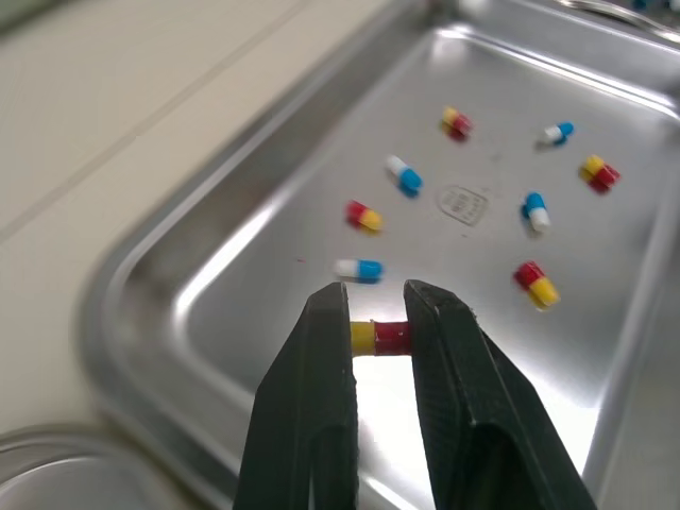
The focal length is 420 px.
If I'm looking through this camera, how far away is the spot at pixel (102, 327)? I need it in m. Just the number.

0.140

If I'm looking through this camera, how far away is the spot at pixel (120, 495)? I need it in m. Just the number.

0.133

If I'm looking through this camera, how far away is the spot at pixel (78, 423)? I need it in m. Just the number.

0.147

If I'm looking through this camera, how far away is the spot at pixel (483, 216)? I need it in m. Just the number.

0.196

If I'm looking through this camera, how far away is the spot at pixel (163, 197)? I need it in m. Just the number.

0.201

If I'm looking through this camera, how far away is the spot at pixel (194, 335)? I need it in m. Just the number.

0.162

